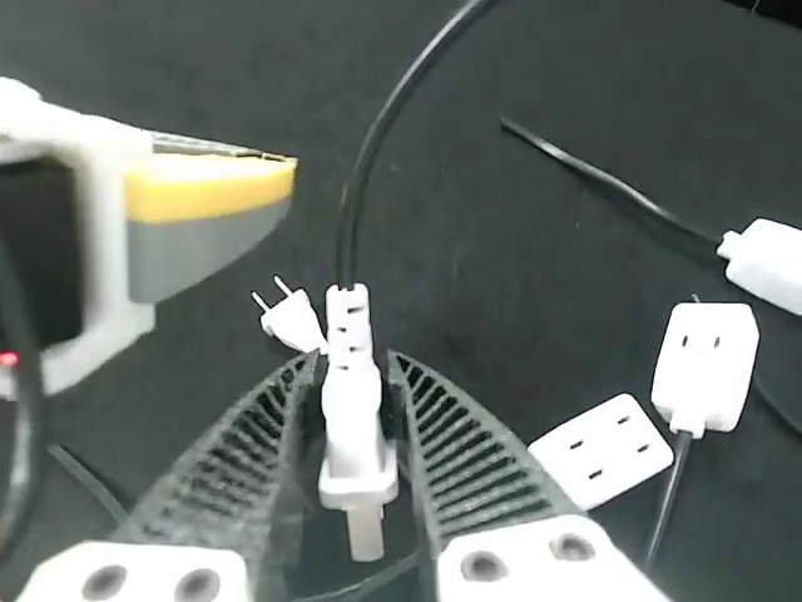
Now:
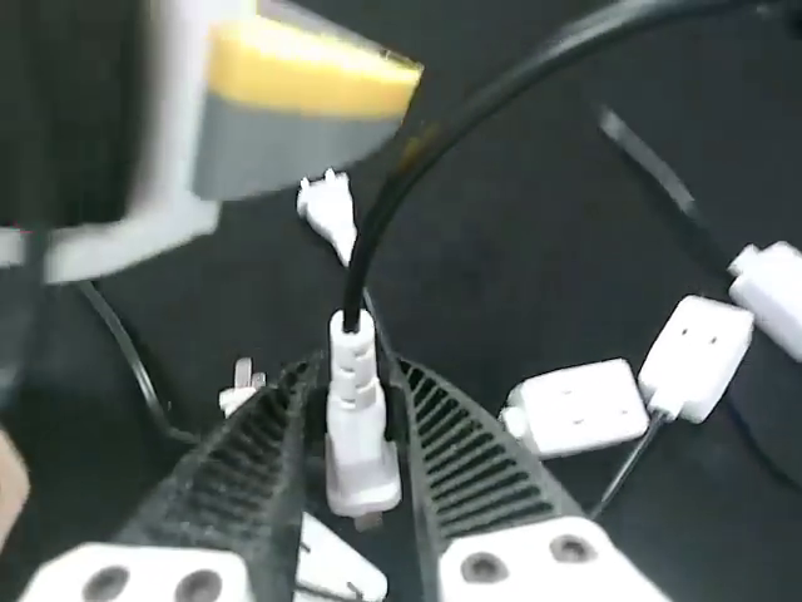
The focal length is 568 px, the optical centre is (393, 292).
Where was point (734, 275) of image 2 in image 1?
[726, 259]
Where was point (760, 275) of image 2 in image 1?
[751, 255]
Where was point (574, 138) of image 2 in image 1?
[522, 172]
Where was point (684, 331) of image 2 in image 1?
[685, 340]
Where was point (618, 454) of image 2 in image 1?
[656, 491]
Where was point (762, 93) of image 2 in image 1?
[703, 64]
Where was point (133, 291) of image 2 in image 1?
[124, 462]
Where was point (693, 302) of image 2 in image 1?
[685, 309]
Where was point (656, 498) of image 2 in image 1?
[710, 528]
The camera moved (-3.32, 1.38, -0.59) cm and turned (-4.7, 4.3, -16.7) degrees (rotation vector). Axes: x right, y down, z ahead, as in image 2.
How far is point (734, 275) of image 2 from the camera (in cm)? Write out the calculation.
Same point in image 1: (726, 259)
Lens distortion: small
Without the rotation = (726, 259) rotated by (4.7, -4.3, 16.7) degrees = (674, 303)
Parallax in x = 674 - 734 = -60 px
Pixels from centre = 674 - 393 = 281 px
Depth = (focal length * move right - pixels from centre * move ahead) / parallax = (568 * (-3.32) - 281 * (-0.59)) / (-60) = (-1885.76 - (-165.79)) / (-60) = -1719.97 / (-60) = 28.7 cm
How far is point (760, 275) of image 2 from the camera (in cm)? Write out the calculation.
Same point in image 1: (751, 255)
Lens distortion: small
Without the rotation = (751, 255) rotated by (4.7, -4.3, 16.7) degrees = (697, 306)
Parallax in x = 697 - 760 = -63 px
Pixels from centre = 697 - 393 = 304 px
Depth = (focal length * move right - pixels from centre * move ahead) / parallax = (568 * (-3.32) - 304 * (-0.59)) / (-63) = (-1885.76 - (-179.36)) / (-63) = -1706.4 / (-63) = 27.1 cm
